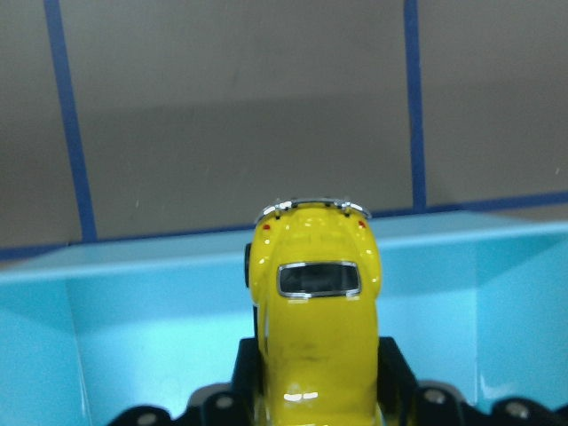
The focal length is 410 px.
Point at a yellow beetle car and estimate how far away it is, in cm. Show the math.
Location: (312, 266)
Opposite edges: (255, 312), (375, 312)
Size in pixels = 375 − 255 = 120 px
True size ≈ 4.1 cm
Distance = focal length × true size ÷ size in pixels = 410 × 4.1 ÷ 120 = 14.0 cm
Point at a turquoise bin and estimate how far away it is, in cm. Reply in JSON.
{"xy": [115, 326], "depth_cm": 30.3}
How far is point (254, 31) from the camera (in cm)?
28.0
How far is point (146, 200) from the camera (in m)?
0.29
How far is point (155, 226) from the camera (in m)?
0.29
